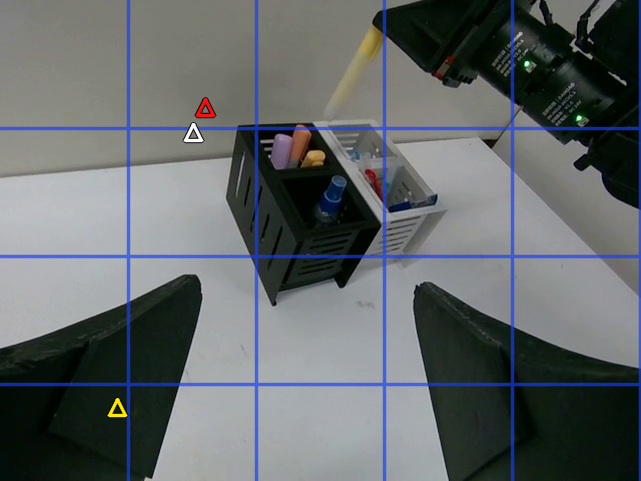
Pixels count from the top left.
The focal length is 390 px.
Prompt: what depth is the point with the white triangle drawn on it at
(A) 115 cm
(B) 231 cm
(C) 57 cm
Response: C

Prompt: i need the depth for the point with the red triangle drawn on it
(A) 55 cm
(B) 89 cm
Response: A

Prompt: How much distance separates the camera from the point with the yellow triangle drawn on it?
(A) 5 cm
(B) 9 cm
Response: B

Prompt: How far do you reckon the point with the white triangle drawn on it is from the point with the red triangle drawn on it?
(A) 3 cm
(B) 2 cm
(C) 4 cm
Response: C

